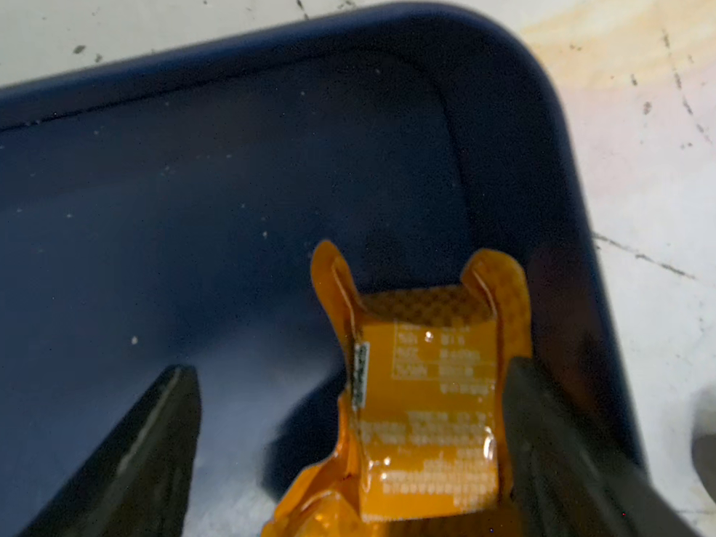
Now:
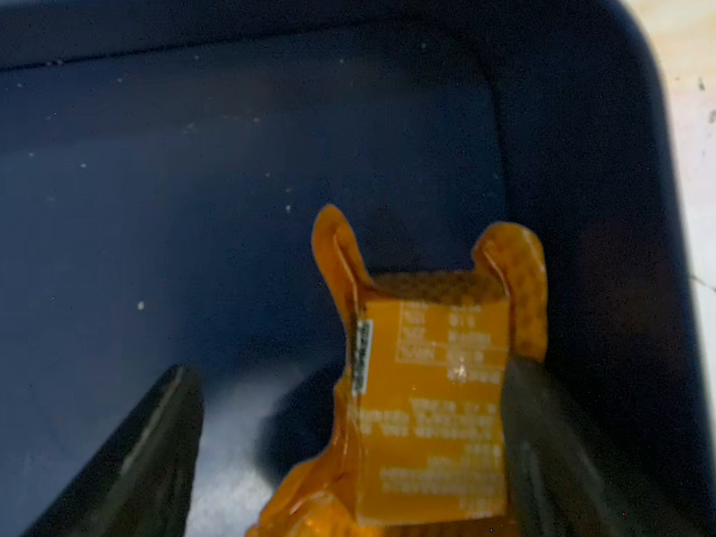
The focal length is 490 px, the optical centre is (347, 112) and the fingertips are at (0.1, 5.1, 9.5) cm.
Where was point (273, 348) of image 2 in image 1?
[267, 370]
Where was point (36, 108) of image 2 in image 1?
[19, 167]
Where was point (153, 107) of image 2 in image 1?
[130, 155]
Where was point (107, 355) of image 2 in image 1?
[105, 391]
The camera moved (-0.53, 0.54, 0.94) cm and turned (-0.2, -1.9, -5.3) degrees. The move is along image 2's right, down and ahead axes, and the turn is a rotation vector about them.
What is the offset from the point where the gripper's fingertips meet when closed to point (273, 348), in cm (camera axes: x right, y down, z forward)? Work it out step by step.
Match in image 1: (267, 370)
Lens distortion: small, but non-square pixels can throw off triangulation
Estimated depth ≈ 11.2 cm
Right of the camera ≈ -1.7 cm
Down from the camera ≈ 5.1 cm
Offset = (right, down, depth) − fingertips = (-1.7, 5.1, 11.2) − (0.1, 5.1, 9.5) = (-1.8, 0.0, 1.7) cm
Would closing now pinch that exact spot? maybe
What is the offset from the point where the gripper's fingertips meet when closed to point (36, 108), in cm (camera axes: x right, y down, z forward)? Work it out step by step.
Match in image 1: (19, 167)
Lens distortion: small, but non-square pixels can throw off triangulation
Estimated depth ≈ 10.8 cm
Right of the camera = (x − centre x) × depth / focal length = (36 − 347) × 10.8 / 490 = -6.9 cm
Down from the camera = (y − centre y) × depth / focal length = (108 − 112) × 10.8 / 490 = -0.1 cm
Offset = (right, down, depth) − fingertips = (-6.9, -0.1, 10.8) − (0.1, 5.1, 9.5) = (-7.0, -5.2, 1.3) cm
Would closing now pinch that exact spot? no
